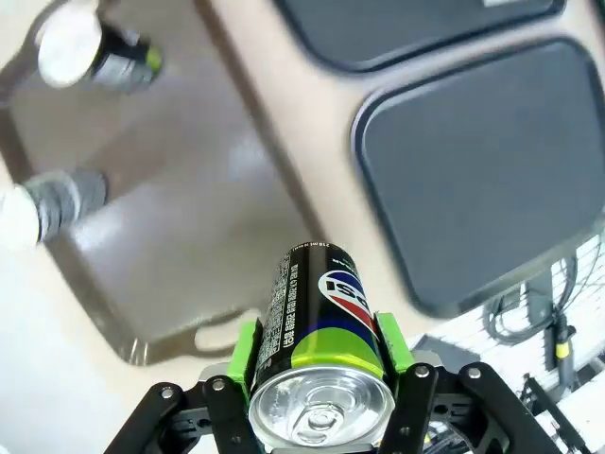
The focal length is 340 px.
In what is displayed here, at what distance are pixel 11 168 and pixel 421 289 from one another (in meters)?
0.48

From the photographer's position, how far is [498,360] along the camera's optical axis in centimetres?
59.8

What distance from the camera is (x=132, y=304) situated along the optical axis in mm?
355

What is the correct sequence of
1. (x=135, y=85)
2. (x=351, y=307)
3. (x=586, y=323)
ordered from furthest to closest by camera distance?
(x=586, y=323)
(x=135, y=85)
(x=351, y=307)

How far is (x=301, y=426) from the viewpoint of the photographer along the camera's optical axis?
0.335ft

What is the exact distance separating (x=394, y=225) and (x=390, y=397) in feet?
0.82

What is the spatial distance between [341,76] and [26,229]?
0.29 metres

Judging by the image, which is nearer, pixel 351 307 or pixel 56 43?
pixel 351 307

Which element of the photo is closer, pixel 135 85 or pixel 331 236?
pixel 135 85

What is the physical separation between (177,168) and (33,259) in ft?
0.79

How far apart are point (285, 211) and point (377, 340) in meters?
0.21

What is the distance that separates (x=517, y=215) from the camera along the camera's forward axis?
1.102 feet

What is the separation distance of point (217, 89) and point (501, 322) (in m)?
0.60

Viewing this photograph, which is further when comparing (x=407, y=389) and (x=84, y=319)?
(x=84, y=319)

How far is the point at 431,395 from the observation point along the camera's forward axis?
0.09 metres

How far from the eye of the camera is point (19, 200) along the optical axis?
0.19m

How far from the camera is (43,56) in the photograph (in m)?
0.16

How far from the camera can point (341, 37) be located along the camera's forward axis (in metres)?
0.27

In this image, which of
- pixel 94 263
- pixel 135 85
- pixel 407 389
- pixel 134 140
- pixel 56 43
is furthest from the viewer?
pixel 94 263

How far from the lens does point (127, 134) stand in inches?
11.55

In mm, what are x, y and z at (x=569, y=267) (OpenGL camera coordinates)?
(530, -70, -533)

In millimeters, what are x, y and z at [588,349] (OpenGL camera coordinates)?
(743, -305, -627)

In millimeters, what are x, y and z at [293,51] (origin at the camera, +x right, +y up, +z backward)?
(-8, 161, -279)
